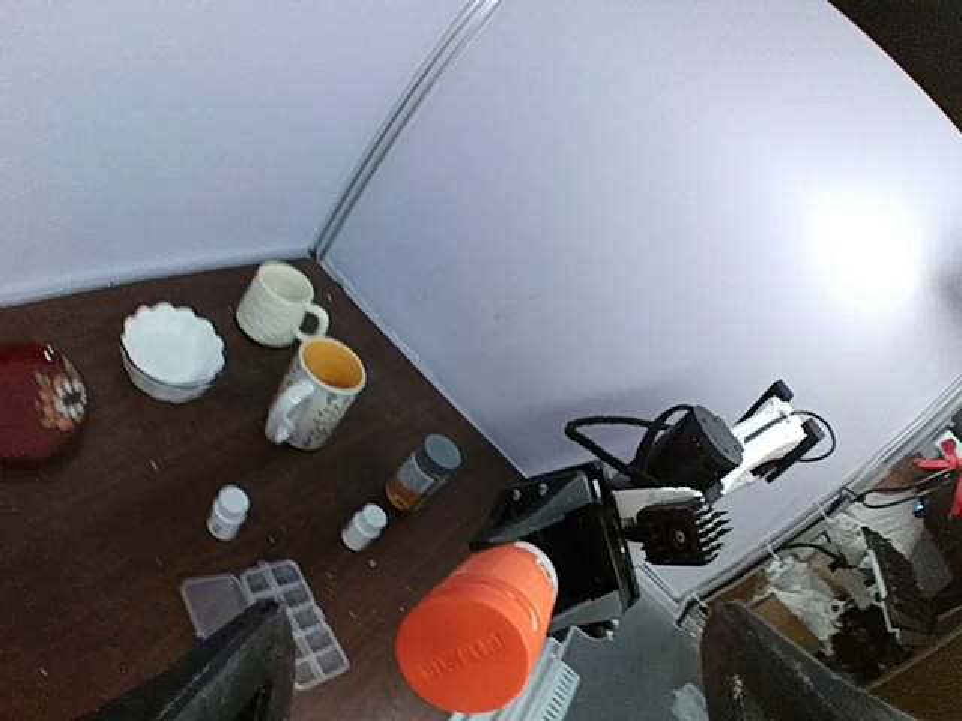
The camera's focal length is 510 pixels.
- Sweeping the orange bottle near [472, 639] farther from the white bottle near [229, 514]: fingers go on which side of the orange bottle near [472, 639], right or left, in the camera view?
- Left
- If a depth image from this camera shows near things brighter, would the orange bottle near [472, 639] appear brighter than the white bottle near [229, 514]?
- Yes
- A shout from the camera bounces off each object. Which of the orange bottle near [472, 639] or the white bottle near [229, 514] sends its echo back quicker?
- The orange bottle
- In image pixels, stepping by dx = x of the white bottle near [229, 514] minus x of the orange bottle near [472, 639] moves you which way, right or left?
- Left
